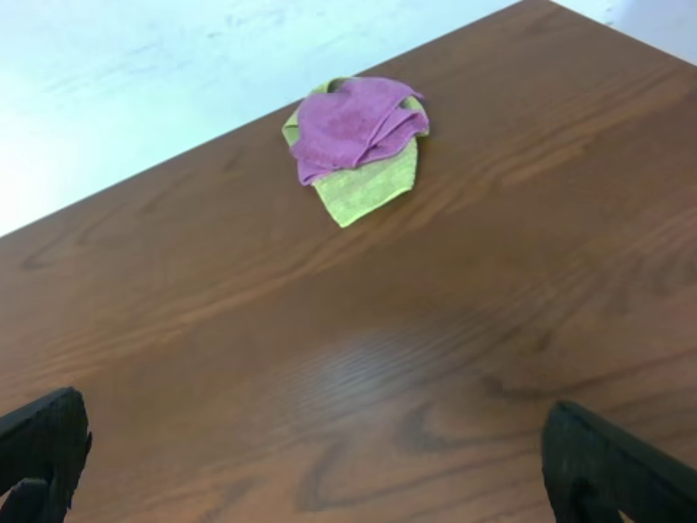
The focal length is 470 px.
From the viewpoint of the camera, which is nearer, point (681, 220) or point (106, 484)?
point (106, 484)

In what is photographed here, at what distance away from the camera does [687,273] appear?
1.352 ft

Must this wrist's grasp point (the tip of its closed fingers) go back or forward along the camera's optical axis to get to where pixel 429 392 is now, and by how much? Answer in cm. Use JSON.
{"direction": "forward", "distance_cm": 30.4}

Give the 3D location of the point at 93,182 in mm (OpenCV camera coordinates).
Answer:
(-415, -129, 734)

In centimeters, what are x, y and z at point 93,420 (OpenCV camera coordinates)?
(-25.8, 16.1, 45.6)

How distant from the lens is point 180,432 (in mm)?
427

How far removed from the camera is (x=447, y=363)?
0.41 meters

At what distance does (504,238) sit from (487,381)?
0.503ft

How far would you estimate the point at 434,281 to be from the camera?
468mm

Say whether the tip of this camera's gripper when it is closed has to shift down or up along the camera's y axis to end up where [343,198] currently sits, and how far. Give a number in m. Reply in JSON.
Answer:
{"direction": "up", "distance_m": 0.109}

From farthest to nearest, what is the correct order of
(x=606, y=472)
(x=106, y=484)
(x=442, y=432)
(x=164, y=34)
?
1. (x=164, y=34)
2. (x=106, y=484)
3. (x=442, y=432)
4. (x=606, y=472)

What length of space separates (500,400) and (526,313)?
85 millimetres

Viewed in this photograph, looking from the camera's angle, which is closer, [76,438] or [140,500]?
[76,438]

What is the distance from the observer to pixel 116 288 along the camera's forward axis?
1.875ft

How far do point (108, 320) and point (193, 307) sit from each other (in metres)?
0.12

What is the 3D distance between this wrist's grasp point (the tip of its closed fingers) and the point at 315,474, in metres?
0.31

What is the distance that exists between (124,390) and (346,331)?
0.24 meters

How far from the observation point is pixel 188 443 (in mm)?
418

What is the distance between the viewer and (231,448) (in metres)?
0.41

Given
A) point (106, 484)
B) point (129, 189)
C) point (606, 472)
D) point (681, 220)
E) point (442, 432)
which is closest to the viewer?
point (606, 472)

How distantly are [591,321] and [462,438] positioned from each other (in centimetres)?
14.7

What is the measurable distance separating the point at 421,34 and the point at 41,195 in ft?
2.18

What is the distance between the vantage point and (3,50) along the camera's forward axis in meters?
0.58

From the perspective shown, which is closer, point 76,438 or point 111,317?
point 76,438

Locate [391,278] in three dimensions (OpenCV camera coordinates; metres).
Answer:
(0.042, 0.017, 0.481)

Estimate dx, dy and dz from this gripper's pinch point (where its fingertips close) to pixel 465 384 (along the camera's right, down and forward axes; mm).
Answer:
(103, 66, 301)

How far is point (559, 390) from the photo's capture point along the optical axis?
37.6cm
